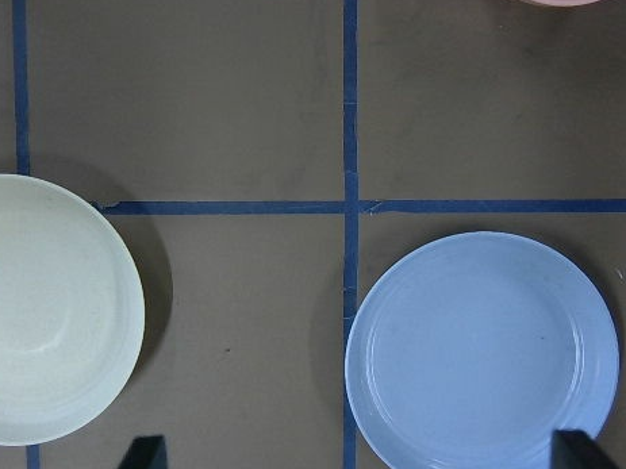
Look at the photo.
Please report the distance between the lens and pixel (x=386, y=89). Give it in centimetres. Just the number.
46.8

Please report the distance between the lens and pixel (x=380, y=8). Give it in centimetres. Just the number.
46.2

Please report the distance between the lens and pixel (x=557, y=150). Give it in centimetres. Just the number.
47.3

Please report the distance between the lens and pixel (x=199, y=164). Give it in centimetres. Just the number.
47.2

Please report the distance between the lens and pixel (x=58, y=89). Give it in centimetres. Just the number.
46.7

Please report the distance between the lens and pixel (x=89, y=108). Give it in centimetres. Just the number.
46.8

